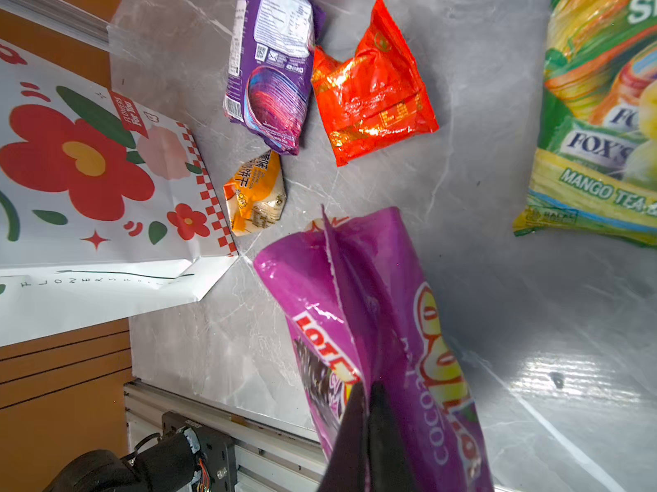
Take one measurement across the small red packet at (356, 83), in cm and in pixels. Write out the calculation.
Real span ~ 7.3 cm
Endpoints: (316, 98), (415, 62)
Span in the image = sqrt((415 - 316)**2 + (98 - 62)**2) = 105 px
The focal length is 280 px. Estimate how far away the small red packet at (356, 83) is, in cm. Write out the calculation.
Distance = focal length * real span / span in the image = 280 * 7.3 / 105 = 19.5 cm
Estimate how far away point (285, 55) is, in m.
0.246
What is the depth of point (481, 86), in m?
0.182
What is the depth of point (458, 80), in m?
0.189
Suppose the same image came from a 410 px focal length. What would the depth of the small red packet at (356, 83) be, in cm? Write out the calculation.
Distance = focal length * real span / span in the image = 410 * 7.3 / 105 = 28.5 cm
